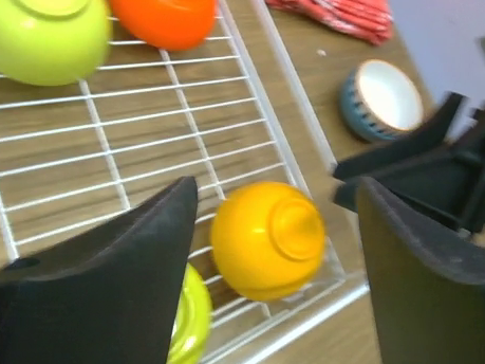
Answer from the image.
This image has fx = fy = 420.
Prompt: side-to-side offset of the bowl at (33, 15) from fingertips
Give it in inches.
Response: Estimate: 7.5 inches to the left.

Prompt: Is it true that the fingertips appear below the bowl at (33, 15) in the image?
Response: Yes.

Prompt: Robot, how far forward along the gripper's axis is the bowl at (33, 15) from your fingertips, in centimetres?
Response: 18.9 centimetres ahead.

